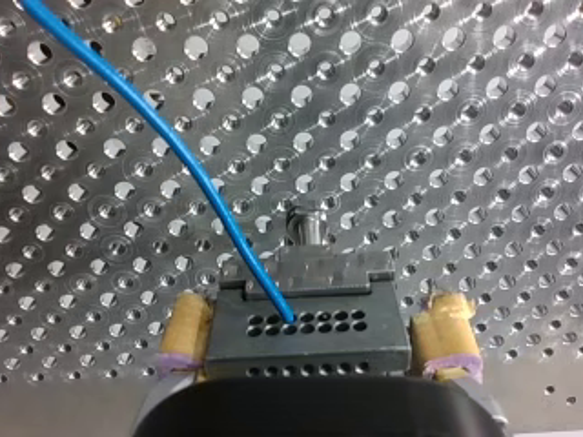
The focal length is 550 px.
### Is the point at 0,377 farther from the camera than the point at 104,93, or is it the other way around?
point at 0,377

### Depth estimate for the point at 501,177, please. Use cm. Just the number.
24.3

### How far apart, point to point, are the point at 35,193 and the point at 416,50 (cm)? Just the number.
17.5

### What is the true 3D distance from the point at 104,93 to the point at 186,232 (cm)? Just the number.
7.0

